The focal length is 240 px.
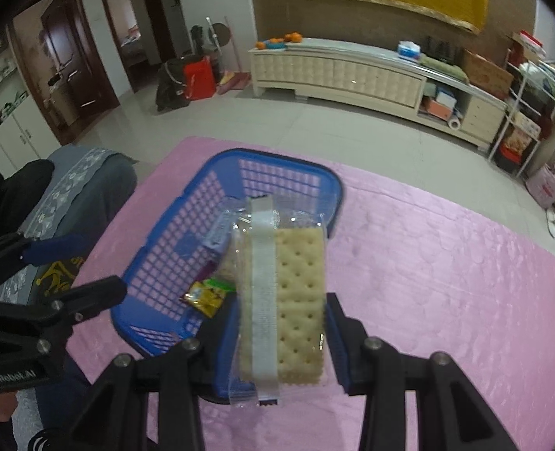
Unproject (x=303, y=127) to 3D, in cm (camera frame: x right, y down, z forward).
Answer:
(14.5, -55.6, 126.8)

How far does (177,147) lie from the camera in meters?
0.540

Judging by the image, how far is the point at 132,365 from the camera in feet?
0.196

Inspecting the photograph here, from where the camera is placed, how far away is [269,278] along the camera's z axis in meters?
0.112

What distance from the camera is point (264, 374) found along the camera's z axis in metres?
0.093

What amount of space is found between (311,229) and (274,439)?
0.889 ft

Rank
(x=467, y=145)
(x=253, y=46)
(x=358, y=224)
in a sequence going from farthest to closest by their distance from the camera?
(x=253, y=46) > (x=467, y=145) > (x=358, y=224)

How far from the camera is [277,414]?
0.733 feet

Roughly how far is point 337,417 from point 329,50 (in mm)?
1550

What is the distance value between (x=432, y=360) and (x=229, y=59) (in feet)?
7.187

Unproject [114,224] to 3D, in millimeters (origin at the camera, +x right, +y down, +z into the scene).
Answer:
(-348, -7, 421)

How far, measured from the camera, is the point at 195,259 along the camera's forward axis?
0.313m

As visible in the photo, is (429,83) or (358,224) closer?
(358,224)

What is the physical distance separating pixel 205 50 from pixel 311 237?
2038 mm

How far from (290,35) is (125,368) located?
5.547 feet

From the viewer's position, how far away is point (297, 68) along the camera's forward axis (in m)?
1.268

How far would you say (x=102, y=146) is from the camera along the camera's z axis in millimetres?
1564

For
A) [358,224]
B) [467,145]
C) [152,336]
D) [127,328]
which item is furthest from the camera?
[467,145]

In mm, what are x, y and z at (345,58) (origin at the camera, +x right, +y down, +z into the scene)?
(389, -977, 1091)

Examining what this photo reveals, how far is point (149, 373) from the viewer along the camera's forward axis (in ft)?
0.201

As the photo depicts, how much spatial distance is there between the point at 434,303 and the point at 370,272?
0.113 m

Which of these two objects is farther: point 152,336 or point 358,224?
point 358,224

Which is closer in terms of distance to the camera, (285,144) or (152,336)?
(152,336)
